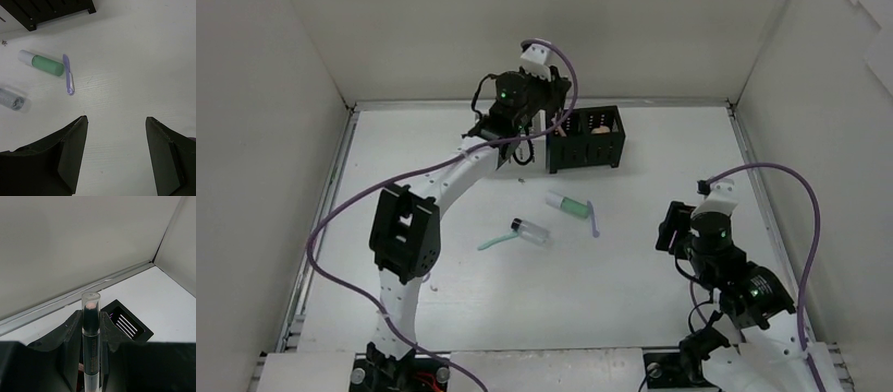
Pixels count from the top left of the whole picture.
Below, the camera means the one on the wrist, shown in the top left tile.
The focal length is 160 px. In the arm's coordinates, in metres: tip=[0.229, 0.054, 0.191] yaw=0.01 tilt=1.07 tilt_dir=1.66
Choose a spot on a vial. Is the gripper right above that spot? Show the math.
Vial: at (6, 97)
Where the gripper would land: (129, 126)
Offset right in the image ≈ -0.277 m
Offset up in the image ≈ 0.064 m
Image right, in the arm's axes = (cos(yaw), sin(yaw)) = (cos(0.01), sin(0.01)) = (1.000, 0.010)
Image up, in the arm's axes = (-sin(yaw), cos(yaw)) = (-0.010, 1.000)
Move = offset right · image right + offset up · image up = -0.277 · (1.000, 0.010) + 0.064 · (-0.010, 1.000) = (-0.278, 0.061) m
Goal = tip + move = (0.229, 0.054) + (-0.278, 0.061) = (-0.049, 0.115) m
Distance to move = √((-0.278)² + 0.061²) = 0.285 m
Lined up (within 0.02 m)? 0.285 ≥ 0.02, so no
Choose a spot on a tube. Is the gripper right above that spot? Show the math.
Tube: at (43, 63)
Where the gripper would land: (129, 126)
Offset right in the image ≈ -0.192 m
Offset up in the image ≈ 0.140 m
Image right, in the arm's axes = (cos(yaw), sin(yaw)) = (cos(0.01), sin(0.01)) = (1.000, 0.010)
Image up, in the arm's axes = (-sin(yaw), cos(yaw)) = (-0.010, 1.000)
Move = offset right · image right + offset up · image up = -0.192 · (1.000, 0.010) + 0.140 · (-0.010, 1.000) = (-0.193, 0.138) m
Goal = tip + move = (0.229, 0.054) + (-0.193, 0.138) = (0.036, 0.192) m
Distance to move = √((-0.193)² + 0.138²) = 0.237 m
Lined up (within 0.02 m)? 0.237 ≥ 0.02, so no
